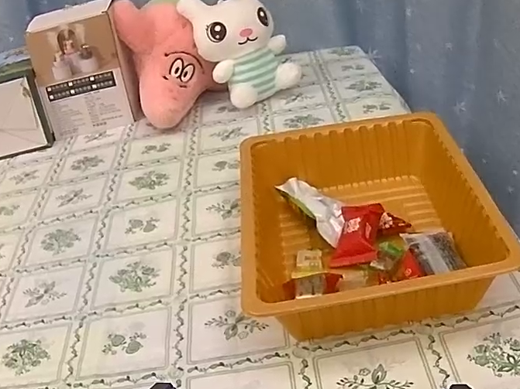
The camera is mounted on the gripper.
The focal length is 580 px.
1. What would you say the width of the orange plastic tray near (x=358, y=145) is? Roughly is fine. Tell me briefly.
Just about 214 mm.
